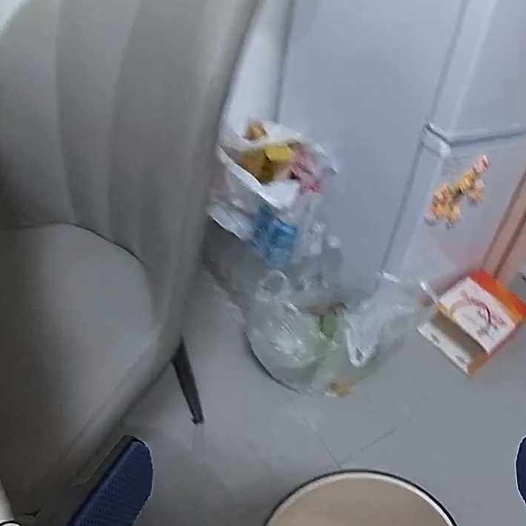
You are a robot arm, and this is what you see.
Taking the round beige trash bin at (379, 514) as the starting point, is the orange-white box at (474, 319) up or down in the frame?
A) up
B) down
A
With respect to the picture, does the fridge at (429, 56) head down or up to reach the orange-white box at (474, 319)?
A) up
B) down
B
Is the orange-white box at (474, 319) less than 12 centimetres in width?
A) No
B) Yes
A
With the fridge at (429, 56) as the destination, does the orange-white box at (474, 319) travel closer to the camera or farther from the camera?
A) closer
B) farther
A
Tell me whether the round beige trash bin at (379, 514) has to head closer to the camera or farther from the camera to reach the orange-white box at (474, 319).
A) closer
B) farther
B
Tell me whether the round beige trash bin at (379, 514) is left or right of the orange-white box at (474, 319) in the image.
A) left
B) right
A
